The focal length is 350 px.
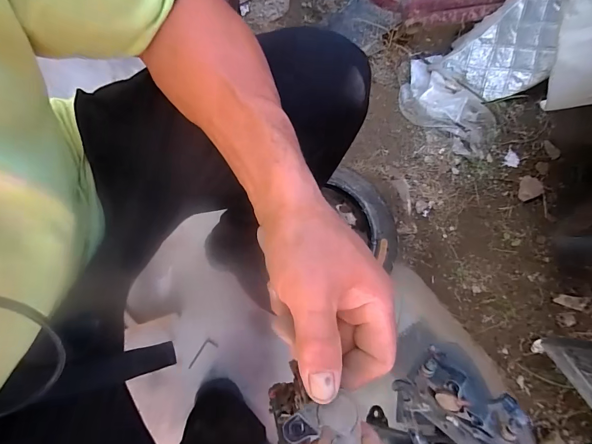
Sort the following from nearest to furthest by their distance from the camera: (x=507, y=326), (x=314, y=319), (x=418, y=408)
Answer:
(x=314, y=319), (x=418, y=408), (x=507, y=326)

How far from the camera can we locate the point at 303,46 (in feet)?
1.154

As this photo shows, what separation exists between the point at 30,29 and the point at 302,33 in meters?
0.226

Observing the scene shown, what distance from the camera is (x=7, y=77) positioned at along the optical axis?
22.2 centimetres

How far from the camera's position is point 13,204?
0.799 ft

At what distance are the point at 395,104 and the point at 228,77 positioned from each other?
791 millimetres

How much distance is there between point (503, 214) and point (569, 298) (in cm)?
24.3

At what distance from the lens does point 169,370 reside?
2.493ft

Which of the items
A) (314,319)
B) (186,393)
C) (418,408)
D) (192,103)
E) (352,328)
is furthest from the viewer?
(186,393)

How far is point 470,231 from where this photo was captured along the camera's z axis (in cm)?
88.0

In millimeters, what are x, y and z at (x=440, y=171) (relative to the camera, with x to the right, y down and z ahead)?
(376, -130, 912)

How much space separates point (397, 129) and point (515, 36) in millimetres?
353

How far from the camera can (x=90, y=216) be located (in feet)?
1.246

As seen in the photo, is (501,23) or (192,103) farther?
(501,23)

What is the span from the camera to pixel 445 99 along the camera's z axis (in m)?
0.902

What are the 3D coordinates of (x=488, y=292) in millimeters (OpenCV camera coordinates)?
(464, 170, 847)

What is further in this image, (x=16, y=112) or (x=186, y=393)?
(x=186, y=393)

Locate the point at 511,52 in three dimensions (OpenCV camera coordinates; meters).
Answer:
(0.552, -0.436, 0.898)

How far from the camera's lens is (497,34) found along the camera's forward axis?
0.909m

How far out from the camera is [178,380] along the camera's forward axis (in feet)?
2.473

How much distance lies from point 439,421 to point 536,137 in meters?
0.874

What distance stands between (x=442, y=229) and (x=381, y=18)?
2.020ft

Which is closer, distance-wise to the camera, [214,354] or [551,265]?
[214,354]
